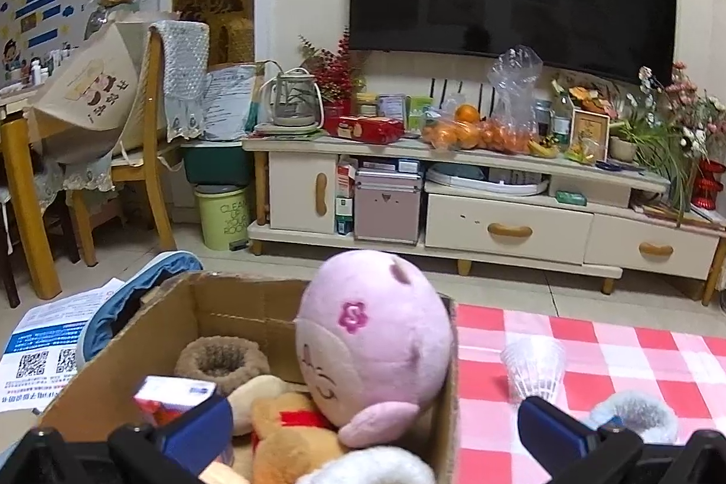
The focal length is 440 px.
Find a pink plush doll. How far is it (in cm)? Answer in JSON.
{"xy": [371, 324], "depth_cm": 20.7}
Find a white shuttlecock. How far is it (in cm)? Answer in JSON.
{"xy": [535, 361], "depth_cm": 32.6}
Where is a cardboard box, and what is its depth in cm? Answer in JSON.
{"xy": [194, 305], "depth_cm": 31.8}
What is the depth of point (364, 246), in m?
1.359
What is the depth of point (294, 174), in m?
1.311
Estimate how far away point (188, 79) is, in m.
1.216
